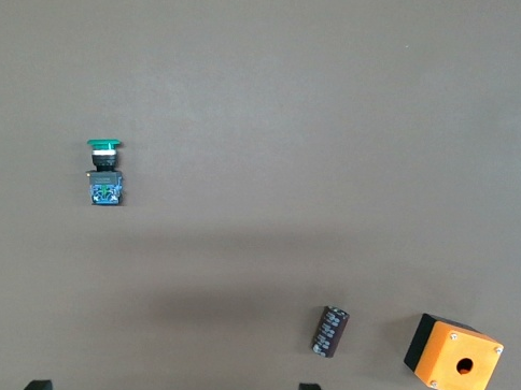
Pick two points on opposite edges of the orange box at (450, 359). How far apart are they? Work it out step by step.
True size ~ 8.7 cm
Edge pixels: (438, 389), (465, 326)
Apparent size = sqrt((465 - 438)**2 + (389 - 326)**2) = 69 px
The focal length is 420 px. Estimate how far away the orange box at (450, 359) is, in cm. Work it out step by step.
Distance from the camera = focal length * true size / apparent size = 420 * 8.7 / 69 = 53.0 cm
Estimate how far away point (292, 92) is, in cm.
51.0
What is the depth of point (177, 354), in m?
0.57
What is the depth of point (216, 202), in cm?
53.5
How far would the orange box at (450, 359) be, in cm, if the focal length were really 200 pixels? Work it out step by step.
Distance from the camera = focal length * true size / apparent size = 200 * 8.7 / 69 = 25.2 cm
